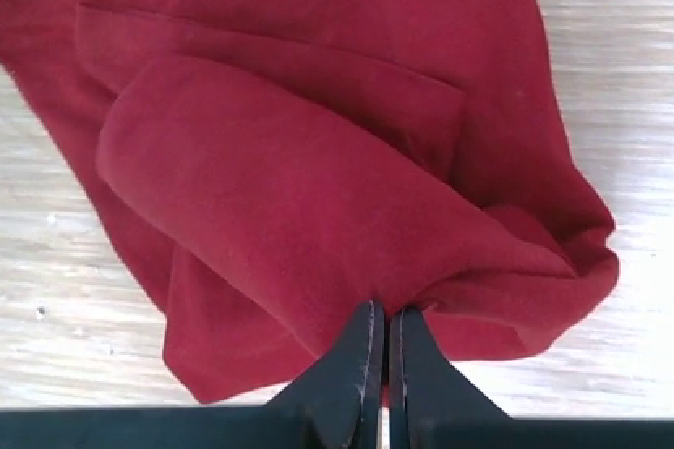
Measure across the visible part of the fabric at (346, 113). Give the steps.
True span: about 22.8 cm
Edges: (90, 196), (547, 49)
Span in the image = sqrt((547 - 90)^2 + (196 - 49)^2) = 480 px
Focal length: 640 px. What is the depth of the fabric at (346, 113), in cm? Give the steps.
Depth = focal length * true span / span in the image = 640 * 22.8 / 480 = 30.4 cm
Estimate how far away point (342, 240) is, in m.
0.164
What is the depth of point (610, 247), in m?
0.285
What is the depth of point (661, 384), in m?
0.291
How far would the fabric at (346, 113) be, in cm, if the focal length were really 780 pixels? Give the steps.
Depth = focal length * true span / span in the image = 780 * 22.8 / 480 = 37.0 cm
